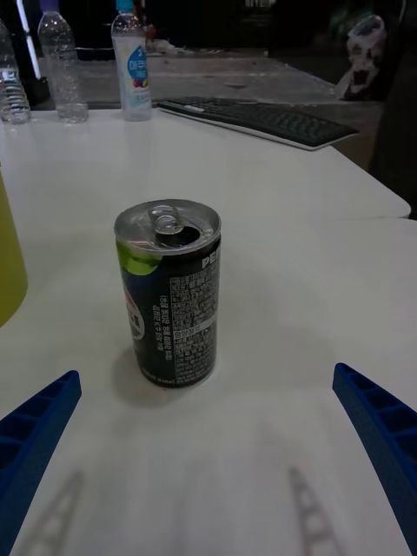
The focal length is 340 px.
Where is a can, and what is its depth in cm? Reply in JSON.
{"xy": [169, 295], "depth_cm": 16.4}
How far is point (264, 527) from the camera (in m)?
0.153
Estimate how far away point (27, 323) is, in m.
0.253
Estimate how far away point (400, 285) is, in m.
0.292
